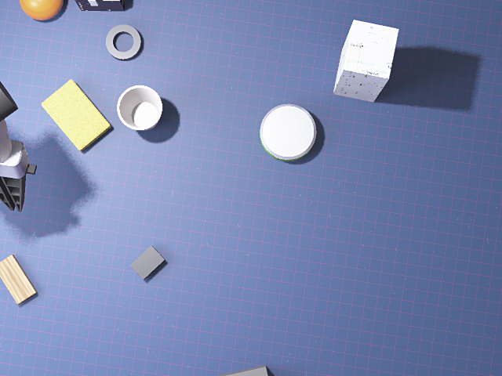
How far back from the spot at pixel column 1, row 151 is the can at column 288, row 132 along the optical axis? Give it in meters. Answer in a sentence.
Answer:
From the camera, the can at column 288, row 132 is more distant than the spot at pixel column 1, row 151 by 0.27 meters.
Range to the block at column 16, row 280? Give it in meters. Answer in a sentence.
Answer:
By my estimate, the block at column 16, row 280 is 1.81 meters from the camera.
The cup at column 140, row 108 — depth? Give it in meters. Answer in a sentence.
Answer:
The distance between the camera and the cup at column 140, row 108 comes out to 1.84 meters.
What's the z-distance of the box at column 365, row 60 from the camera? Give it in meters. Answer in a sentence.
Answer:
Measured from the camera, the box at column 365, row 60 is 1.63 meters away.
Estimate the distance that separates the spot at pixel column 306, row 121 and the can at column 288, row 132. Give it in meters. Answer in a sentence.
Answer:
The Euclidean distance from the spot at pixel column 306, row 121 to the can at column 288, row 132 measures 0.03 meters.
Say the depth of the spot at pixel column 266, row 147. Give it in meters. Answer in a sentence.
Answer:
The camera sees the spot at pixel column 266, row 147 at a depth of 1.81 meters.
